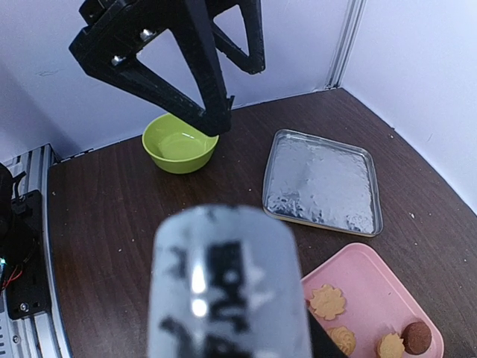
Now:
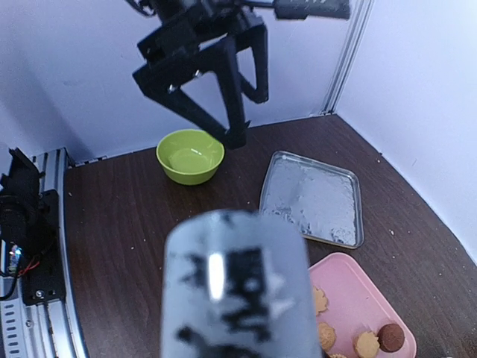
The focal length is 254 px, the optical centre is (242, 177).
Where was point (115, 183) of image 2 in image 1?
[101, 177]
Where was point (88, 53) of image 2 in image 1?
[62, 38]
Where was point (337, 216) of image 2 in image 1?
[352, 200]
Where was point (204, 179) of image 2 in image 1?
[198, 166]
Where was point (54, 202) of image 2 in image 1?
[37, 204]
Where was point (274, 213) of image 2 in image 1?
[280, 201]
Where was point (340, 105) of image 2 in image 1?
[346, 78]
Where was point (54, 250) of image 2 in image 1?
[37, 258]
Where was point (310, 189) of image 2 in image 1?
[319, 170]
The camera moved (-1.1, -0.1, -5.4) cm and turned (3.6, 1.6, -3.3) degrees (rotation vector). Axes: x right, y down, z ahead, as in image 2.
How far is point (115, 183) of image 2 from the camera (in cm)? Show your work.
Match in image 1: (101, 177)
Lens distortion: too large to triangulate
Estimated depth ≈ 40.4 cm
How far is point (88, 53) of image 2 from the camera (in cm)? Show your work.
Match in image 1: (62, 38)
Lens distortion: too large to triangulate
Estimated depth ≈ 34.2 cm
